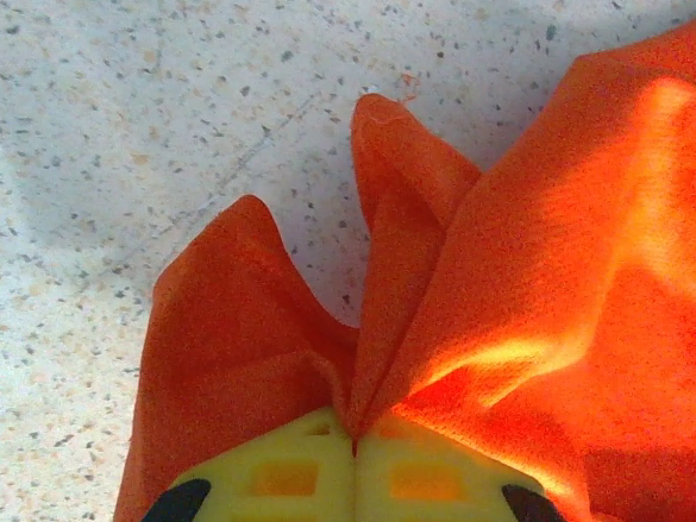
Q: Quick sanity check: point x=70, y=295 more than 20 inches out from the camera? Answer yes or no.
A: No
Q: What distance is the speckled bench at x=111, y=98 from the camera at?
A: Roughly 15.7 centimetres
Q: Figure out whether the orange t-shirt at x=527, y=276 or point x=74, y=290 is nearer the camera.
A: The orange t-shirt at x=527, y=276
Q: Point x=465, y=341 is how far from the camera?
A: Roughly 10.1 centimetres
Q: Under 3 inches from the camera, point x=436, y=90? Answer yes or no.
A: No
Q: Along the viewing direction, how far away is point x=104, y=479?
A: Roughly 16.1 centimetres
